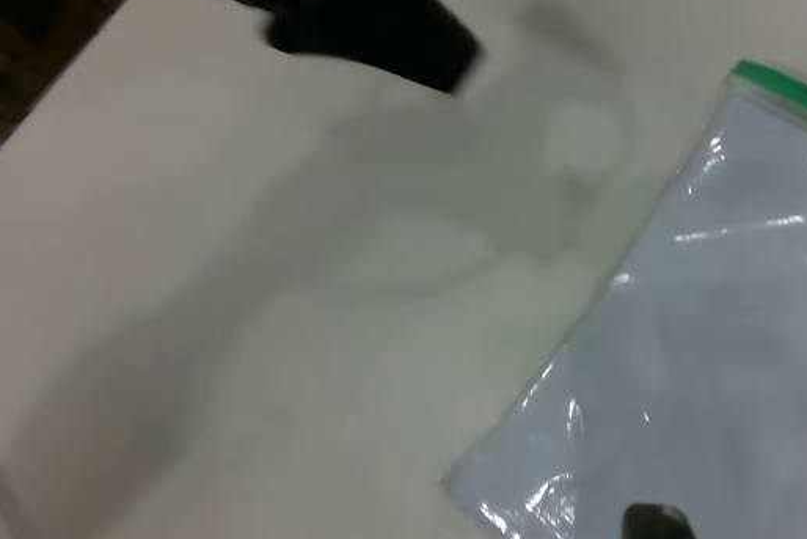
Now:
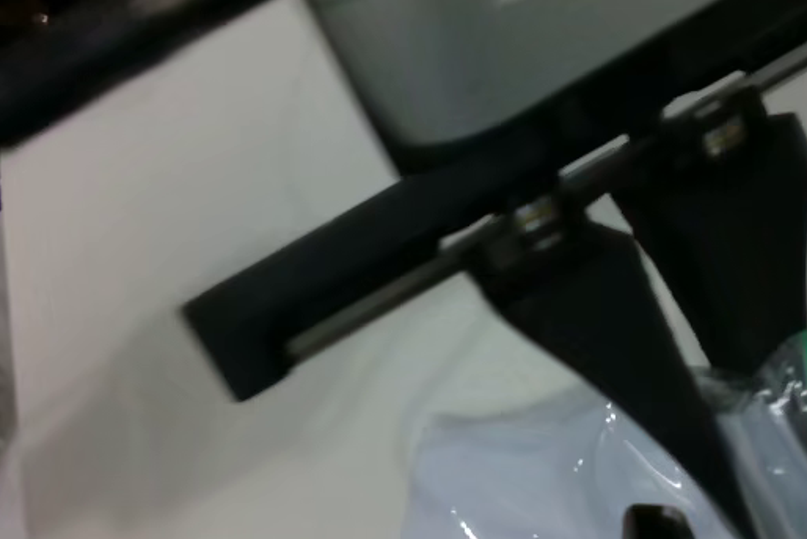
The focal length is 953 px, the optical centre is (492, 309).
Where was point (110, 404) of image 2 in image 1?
[113, 454]
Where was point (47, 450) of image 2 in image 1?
[62, 509]
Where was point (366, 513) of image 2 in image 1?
[370, 445]
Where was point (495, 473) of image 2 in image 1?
[461, 384]
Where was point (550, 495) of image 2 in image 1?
[505, 383]
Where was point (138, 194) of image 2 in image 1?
[81, 293]
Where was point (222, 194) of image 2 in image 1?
[164, 271]
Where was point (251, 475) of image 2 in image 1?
[265, 457]
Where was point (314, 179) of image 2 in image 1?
[246, 238]
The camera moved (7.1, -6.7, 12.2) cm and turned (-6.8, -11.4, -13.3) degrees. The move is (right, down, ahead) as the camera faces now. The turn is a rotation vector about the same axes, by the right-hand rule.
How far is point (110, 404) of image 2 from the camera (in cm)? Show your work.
Match in image 1: (113, 454)
Lens distortion: small
With the camera's turn undone = (113, 454) rotated by (6.8, 11.4, 13.3) degrees = (311, 272)
Shift in x = 311 - 110 = 201 px
Pixels from centre = 311 - 492 = -181 px
Depth = (focal length · move right - pixels from centre · move ahead) / shift = (953 · 7.1 - (-181) · 12.2) / 201 = (6766.3 - (-2208.2)) / 201 = 8974.5 / 201 = 44.6 cm
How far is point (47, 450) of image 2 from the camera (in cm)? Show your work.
Match in image 1: (62, 509)
Lens distortion: small
With the camera's turn undone = (62, 509) rotated by (6.8, 11.4, 13.3) degrees = (258, 310)
Shift in x = 258 - 47 = 211 px
Pixels from centre = 258 - 492 = -234 px
Depth = (focal length · move right - pixels from centre · move ahead) / shift = (953 · 7.1 - (-234) · 12.2) / 211 = (6766.3 - (-2854.8)) / 211 = 9621.1 / 211 = 45.6 cm
